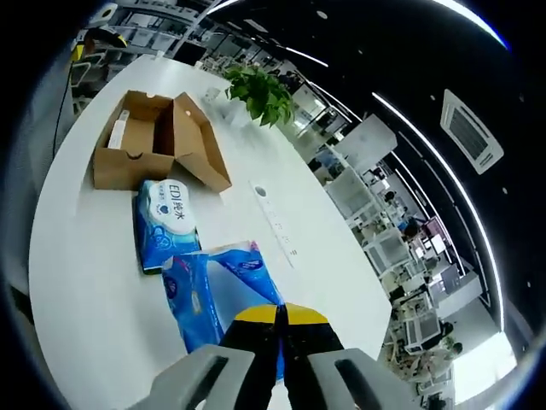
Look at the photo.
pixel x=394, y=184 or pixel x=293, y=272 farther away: Pixel x=394, y=184.
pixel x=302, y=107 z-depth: 557 cm.
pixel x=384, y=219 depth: 277 cm.
